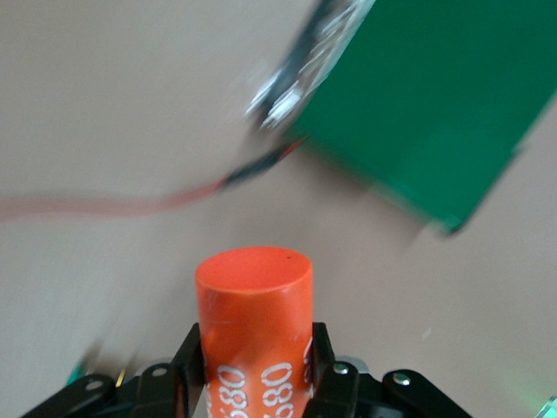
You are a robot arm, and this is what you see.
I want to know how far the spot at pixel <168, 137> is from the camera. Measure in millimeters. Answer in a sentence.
The depth is 276 mm.
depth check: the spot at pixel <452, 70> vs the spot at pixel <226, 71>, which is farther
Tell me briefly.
Farther: the spot at pixel <226, 71>
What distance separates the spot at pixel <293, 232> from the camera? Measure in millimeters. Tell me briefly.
312 mm from the camera.
